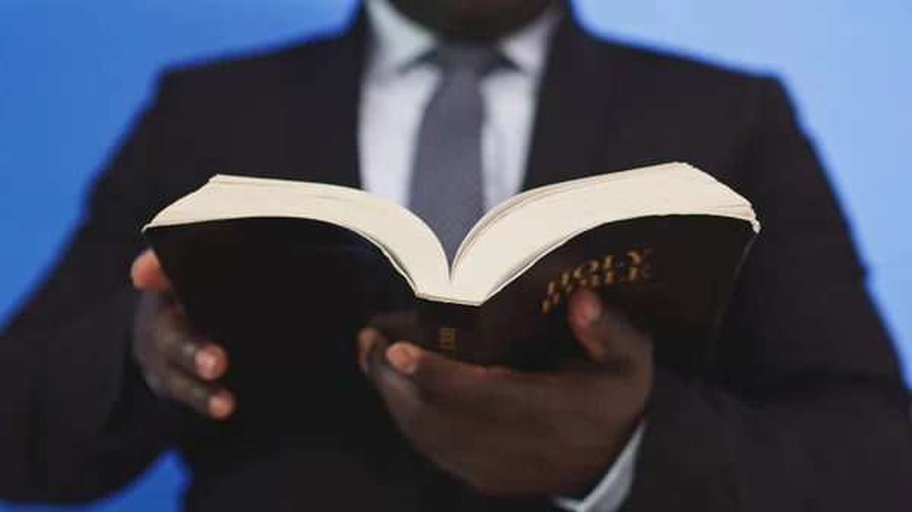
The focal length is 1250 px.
[INFO] length of the open book seen at <487, 277>: 24.4 centimeters
[INFO] true distance the gray striped necktie seen at <452, 146> to the black book cover seen at <520, 325>: 23.9 centimeters
[INFO] more distant of the open book seen at <487, 277> / the gray striped necktie seen at <452, 146>: the gray striped necktie
